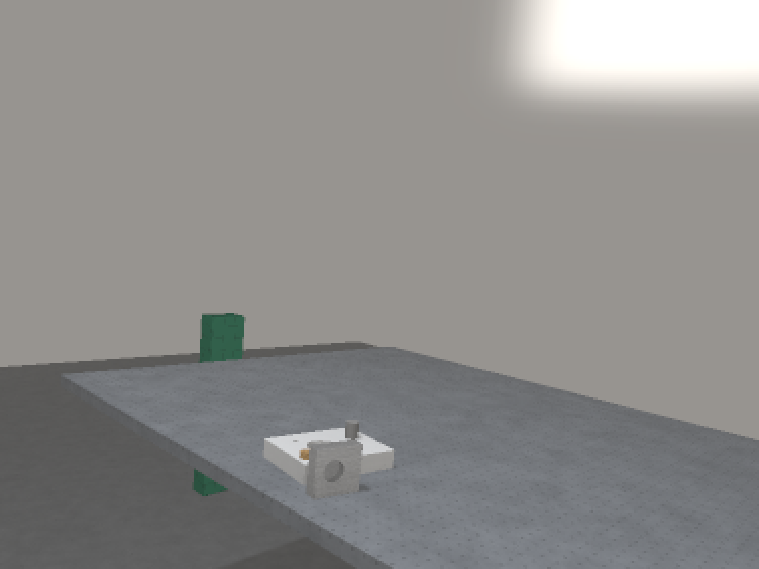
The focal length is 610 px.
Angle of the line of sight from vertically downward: 86°
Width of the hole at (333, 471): 3.3 cm
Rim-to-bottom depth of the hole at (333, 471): 1.2 cm
